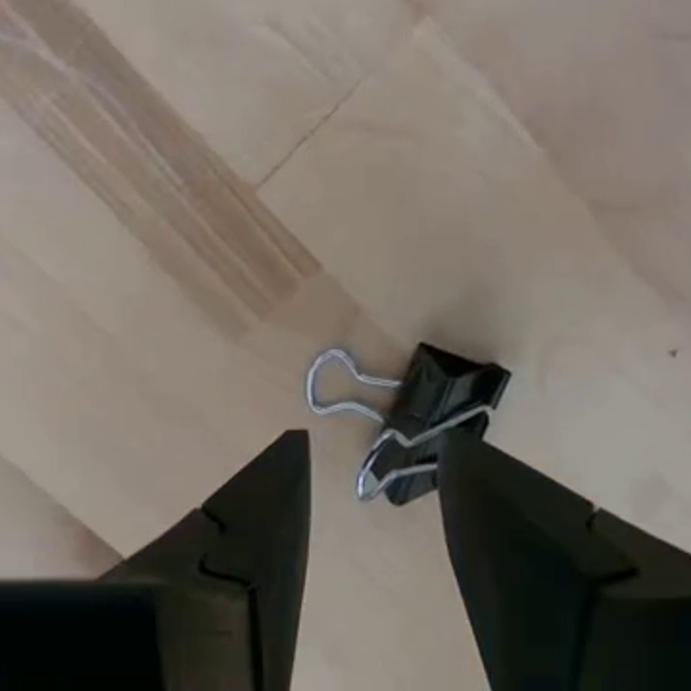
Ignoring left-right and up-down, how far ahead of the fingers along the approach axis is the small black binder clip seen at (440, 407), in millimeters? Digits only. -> 23
